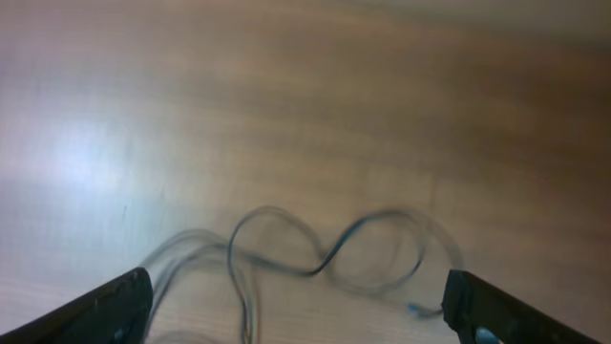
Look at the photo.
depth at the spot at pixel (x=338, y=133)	48.6 cm.
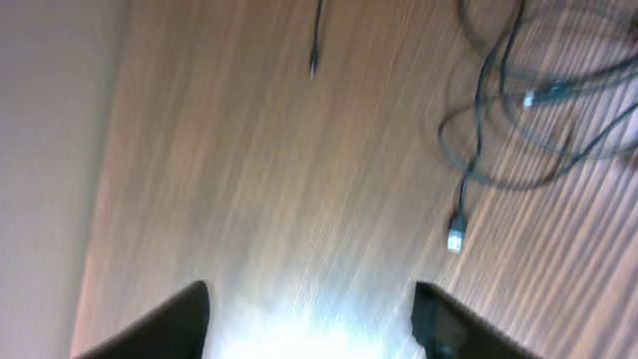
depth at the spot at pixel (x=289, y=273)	37.6 cm.
